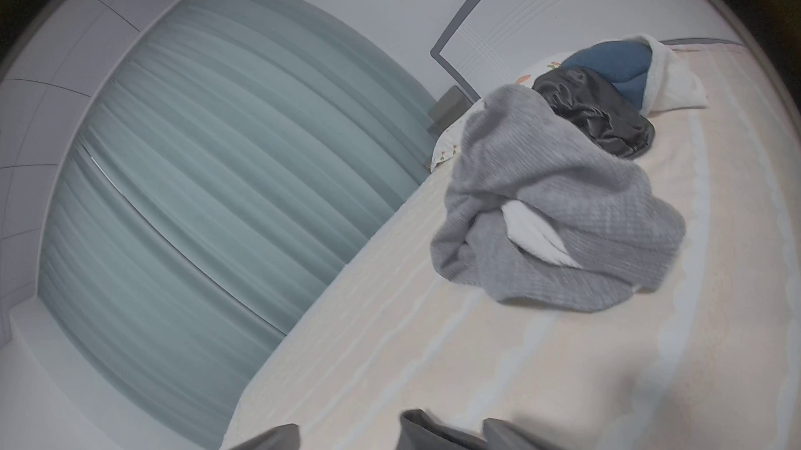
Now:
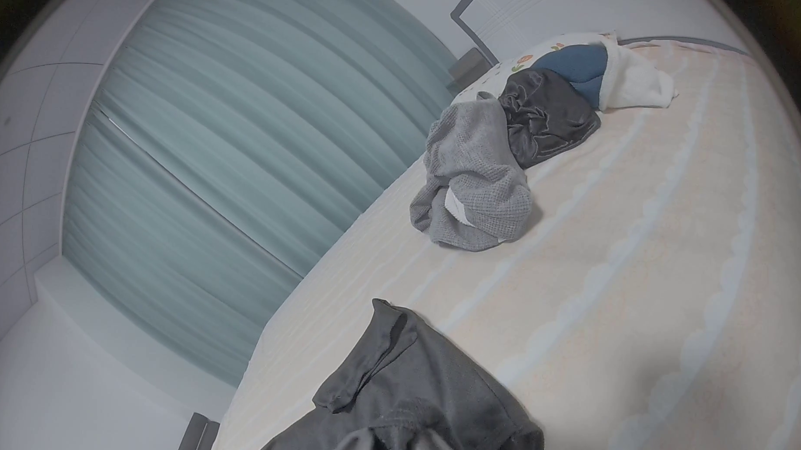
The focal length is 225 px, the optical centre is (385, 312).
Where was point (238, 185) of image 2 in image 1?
[214, 233]
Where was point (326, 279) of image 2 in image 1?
[309, 344]
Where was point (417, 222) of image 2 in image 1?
[444, 267]
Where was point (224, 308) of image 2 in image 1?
[198, 368]
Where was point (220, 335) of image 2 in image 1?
[195, 397]
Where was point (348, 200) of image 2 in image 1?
[331, 251]
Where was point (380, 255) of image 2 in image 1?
[384, 316]
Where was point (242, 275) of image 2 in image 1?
[217, 333]
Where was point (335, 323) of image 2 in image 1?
[324, 424]
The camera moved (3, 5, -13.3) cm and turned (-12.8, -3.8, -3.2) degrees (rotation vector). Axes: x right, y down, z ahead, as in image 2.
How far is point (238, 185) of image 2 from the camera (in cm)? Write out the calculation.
In image 1: (214, 233)
Lens distortion: too large to triangulate
Depth by eye ≈ 110.3 cm
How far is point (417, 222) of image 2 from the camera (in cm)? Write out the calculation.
In image 1: (444, 267)
Lens distortion: small
Without the rotation = (444, 267) rotated by (12.8, 3.8, 3.2) degrees = (469, 214)
Disparity in x = 469 - 417 = 52 px
Pixels from centre = 469 - 385 = 84 px
Depth = (focal length × move right - pixels from centre × move ahead) / disparity = (225 × 3 - 84 × (-13.3)) / 52 = (675 - (-1117.2)) / 52 = 1792.2 / 52 = 34.5 cm
